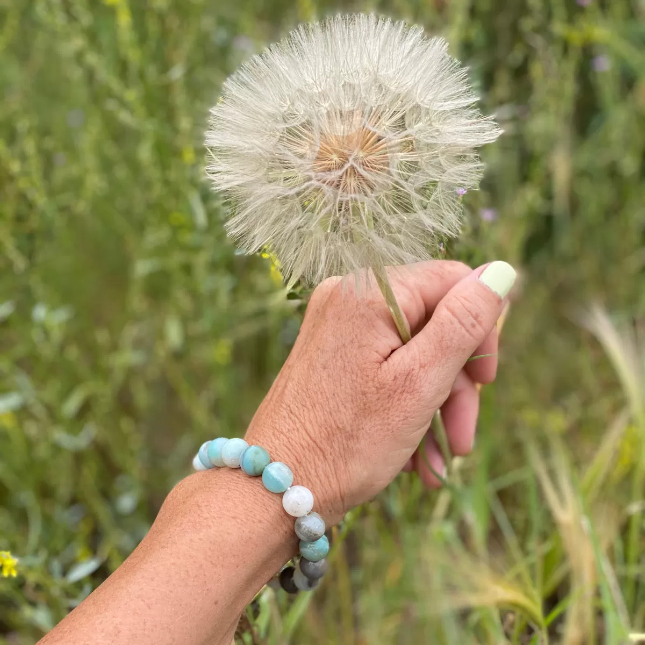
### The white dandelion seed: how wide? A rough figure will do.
0.09 m

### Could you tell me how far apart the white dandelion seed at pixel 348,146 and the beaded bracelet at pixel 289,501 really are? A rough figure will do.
0.12 m

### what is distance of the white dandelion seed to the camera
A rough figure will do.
0.32 m

